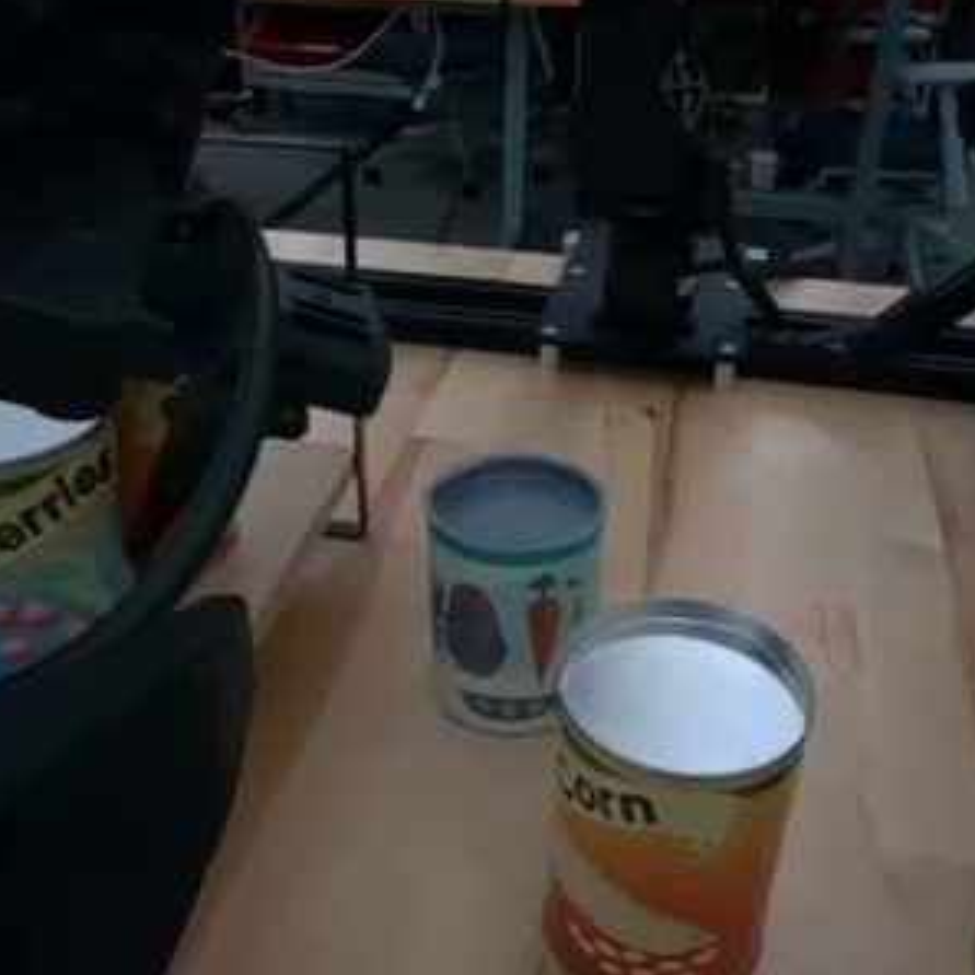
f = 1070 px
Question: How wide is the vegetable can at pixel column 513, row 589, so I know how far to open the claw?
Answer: about 6 centimetres

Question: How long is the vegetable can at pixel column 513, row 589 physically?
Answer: about 10 centimetres

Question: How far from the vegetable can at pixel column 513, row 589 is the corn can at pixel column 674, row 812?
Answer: about 12 centimetres

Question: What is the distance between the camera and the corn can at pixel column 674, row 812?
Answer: about 26 centimetres

